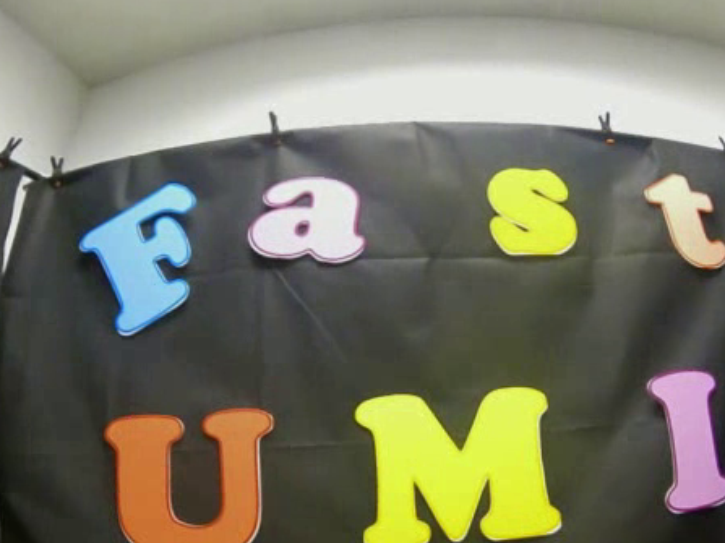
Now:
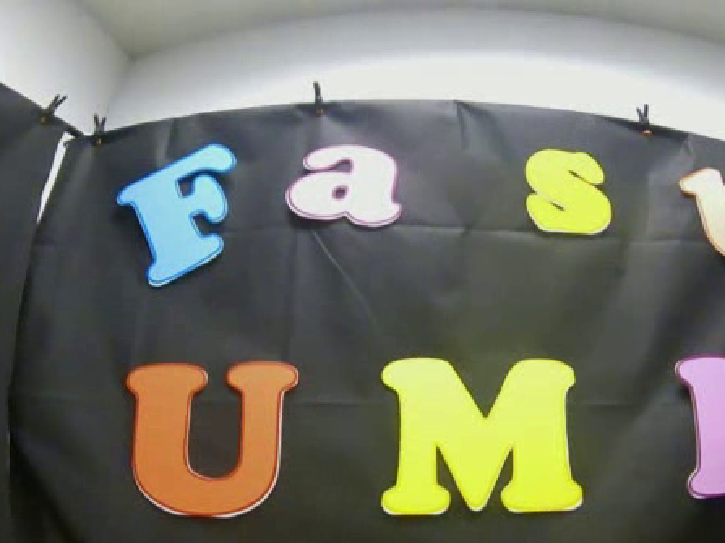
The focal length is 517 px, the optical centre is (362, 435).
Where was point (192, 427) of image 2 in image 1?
[172, 476]
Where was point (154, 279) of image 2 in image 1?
[123, 328]
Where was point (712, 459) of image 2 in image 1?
[689, 473]
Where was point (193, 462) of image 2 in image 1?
[177, 511]
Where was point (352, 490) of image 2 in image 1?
[334, 529]
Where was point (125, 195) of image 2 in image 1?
[88, 241]
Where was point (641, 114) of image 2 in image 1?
[603, 122]
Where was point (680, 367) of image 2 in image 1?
[653, 384]
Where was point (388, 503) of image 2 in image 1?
[370, 540]
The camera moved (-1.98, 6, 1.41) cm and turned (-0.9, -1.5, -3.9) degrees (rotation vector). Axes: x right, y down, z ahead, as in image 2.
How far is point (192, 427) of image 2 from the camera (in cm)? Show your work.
Match in image 1: (172, 476)
Lens distortion: too large to triangulate
Depth ≈ 85.4 cm
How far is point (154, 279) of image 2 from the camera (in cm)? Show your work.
Match in image 1: (123, 328)
Lens distortion: too large to triangulate
Depth ≈ 88.3 cm
